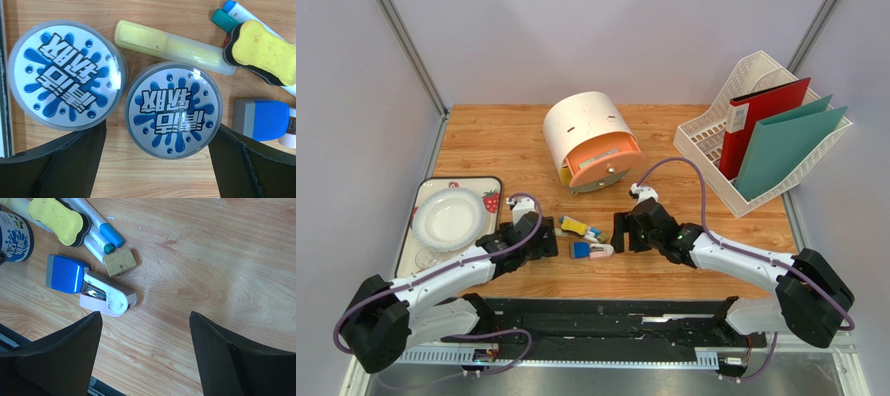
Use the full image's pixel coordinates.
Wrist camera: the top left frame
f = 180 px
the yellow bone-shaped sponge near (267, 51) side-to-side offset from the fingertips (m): 0.096 to the right
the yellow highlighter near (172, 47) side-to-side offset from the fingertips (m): 0.014 to the right
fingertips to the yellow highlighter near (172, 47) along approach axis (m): 0.058
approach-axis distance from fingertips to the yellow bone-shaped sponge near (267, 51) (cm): 5.1
